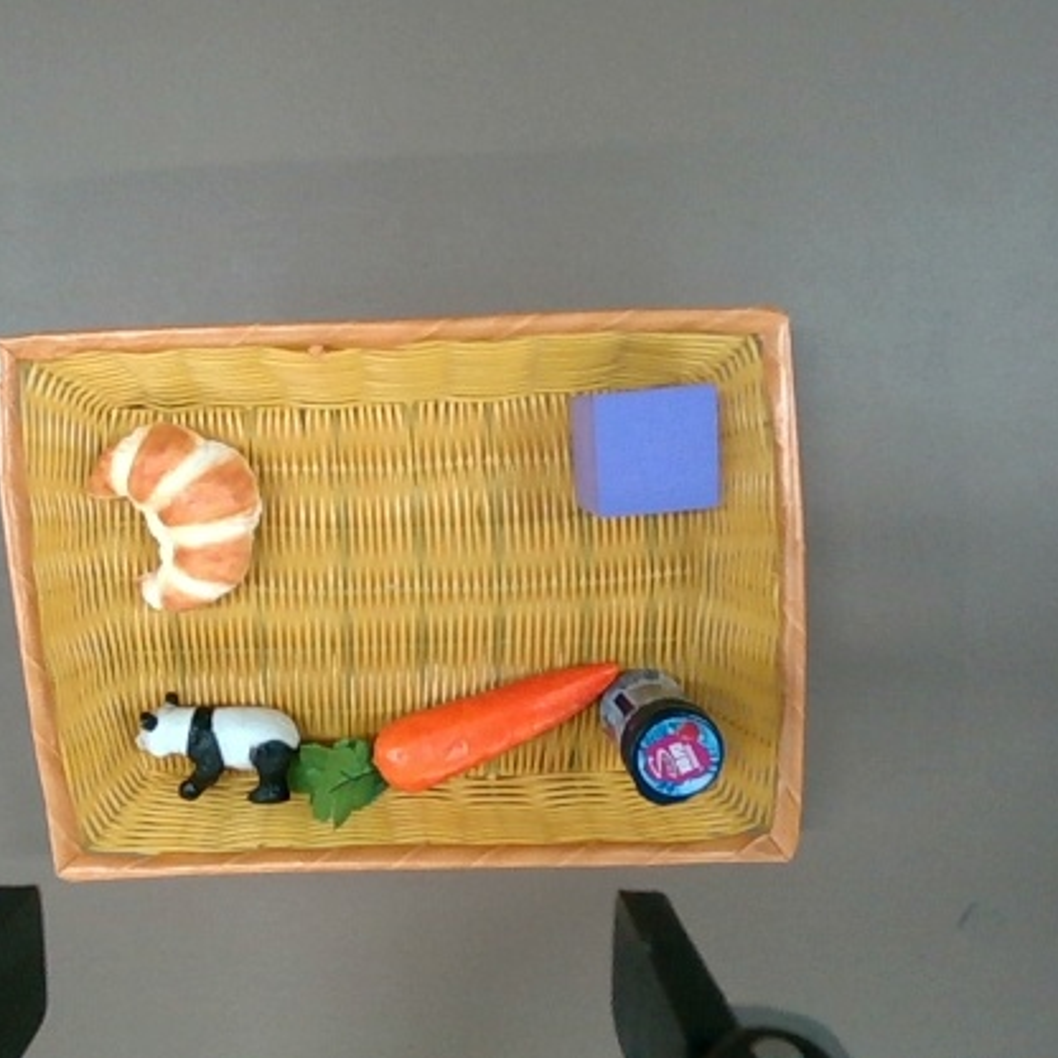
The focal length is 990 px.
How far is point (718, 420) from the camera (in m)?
0.521
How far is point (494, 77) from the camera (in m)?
0.525
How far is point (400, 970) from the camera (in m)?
0.599
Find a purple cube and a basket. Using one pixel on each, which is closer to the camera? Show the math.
Purple cube: at (644, 441), depth ≈ 48.3 cm
Basket: at (428, 568), depth ≈ 55.8 cm
Compare the depths: 48.3 < 55.8
Closer: purple cube
